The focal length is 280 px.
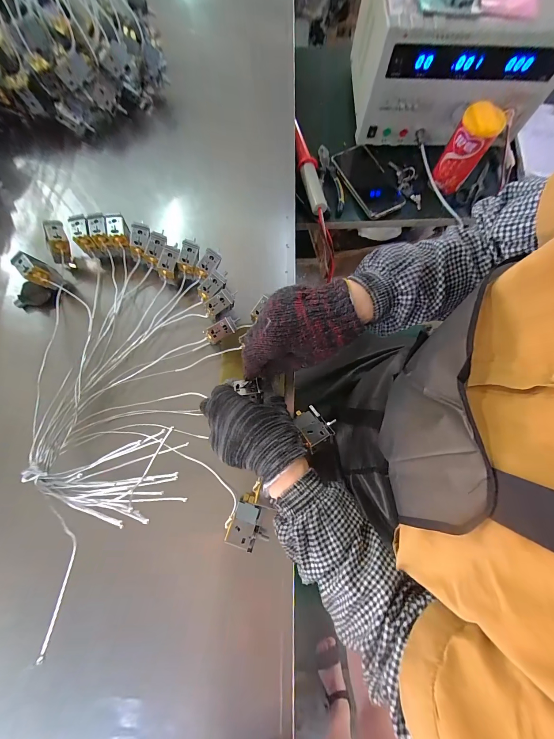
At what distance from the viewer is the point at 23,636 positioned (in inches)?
14.06

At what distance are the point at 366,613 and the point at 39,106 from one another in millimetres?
864

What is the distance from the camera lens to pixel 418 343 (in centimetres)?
38.0

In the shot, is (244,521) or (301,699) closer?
(244,521)

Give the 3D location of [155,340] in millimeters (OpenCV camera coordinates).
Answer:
(-189, -44, 440)

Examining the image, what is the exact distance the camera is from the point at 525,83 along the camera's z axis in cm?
48.0

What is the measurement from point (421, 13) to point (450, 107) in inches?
5.52

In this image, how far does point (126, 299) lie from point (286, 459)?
35.8 centimetres

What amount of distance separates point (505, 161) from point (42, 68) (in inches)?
32.93

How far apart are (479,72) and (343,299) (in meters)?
0.549

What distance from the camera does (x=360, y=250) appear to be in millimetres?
640

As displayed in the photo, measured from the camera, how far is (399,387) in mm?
285

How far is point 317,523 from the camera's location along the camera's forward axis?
27.2 cm

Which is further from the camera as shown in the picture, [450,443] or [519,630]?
[450,443]

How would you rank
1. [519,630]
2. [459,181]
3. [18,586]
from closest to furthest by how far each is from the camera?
[519,630] < [18,586] < [459,181]

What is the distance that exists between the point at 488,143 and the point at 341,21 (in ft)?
5.863

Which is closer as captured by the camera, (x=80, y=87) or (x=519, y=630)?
(x=519, y=630)

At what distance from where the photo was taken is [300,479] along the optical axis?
11.50 inches

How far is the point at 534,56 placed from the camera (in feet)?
1.489

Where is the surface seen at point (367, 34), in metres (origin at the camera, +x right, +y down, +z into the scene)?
(0.173, -0.641, 0.543)

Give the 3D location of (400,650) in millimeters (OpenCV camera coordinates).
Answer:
(94, 215, 217)

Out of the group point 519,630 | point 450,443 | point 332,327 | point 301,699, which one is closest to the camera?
point 519,630

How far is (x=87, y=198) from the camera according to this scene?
1.640 ft
